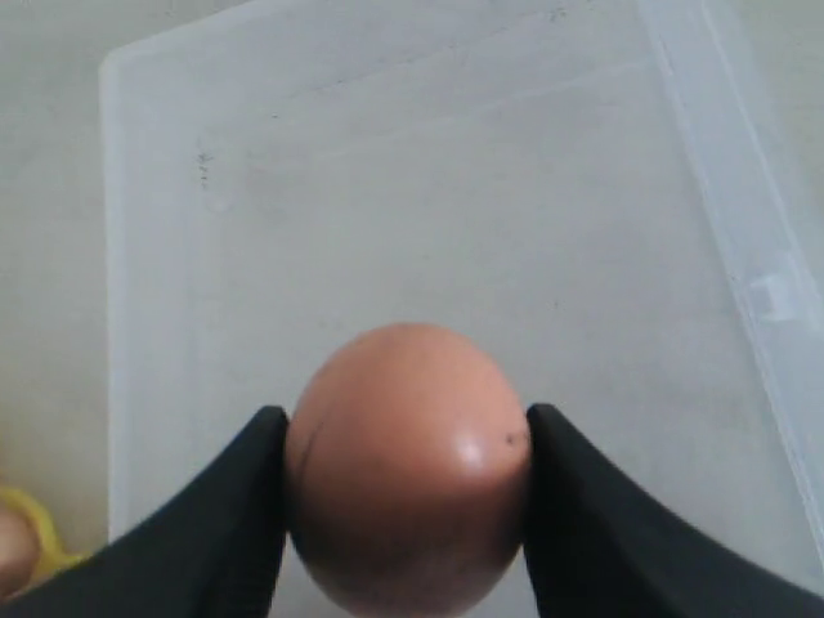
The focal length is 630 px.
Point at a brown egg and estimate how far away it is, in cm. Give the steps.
Location: (407, 438)
Edge pixels: (286, 471), (527, 471)
Size in the image = 527 - 286 = 241 px
Real size: about 3.8 cm
Depth = focal length * real size / size in the image = 630 * 3.8 / 241 = 9.9 cm
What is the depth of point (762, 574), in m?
0.069
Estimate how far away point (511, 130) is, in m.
0.291
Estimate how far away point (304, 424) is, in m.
0.102
